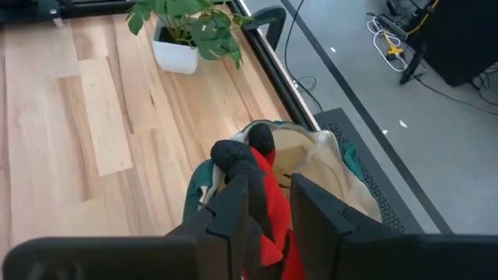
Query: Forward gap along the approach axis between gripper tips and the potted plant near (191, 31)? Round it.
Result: 26 centimeters.
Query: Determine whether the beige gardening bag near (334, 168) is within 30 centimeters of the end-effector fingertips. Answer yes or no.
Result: Yes.
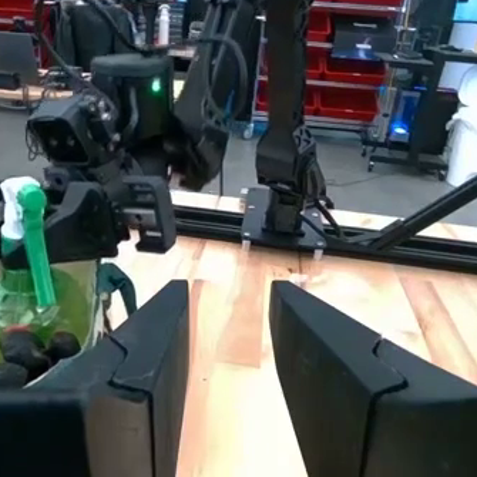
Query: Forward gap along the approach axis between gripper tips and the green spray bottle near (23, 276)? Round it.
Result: 18 centimeters.
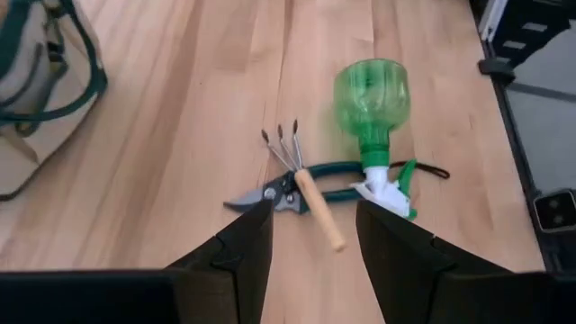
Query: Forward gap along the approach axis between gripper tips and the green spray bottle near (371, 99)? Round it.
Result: 23 centimeters.
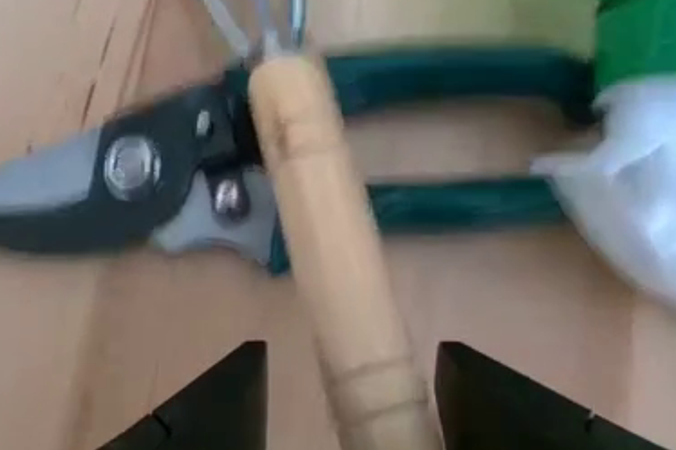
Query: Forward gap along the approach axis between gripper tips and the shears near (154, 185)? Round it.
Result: 3 centimeters.
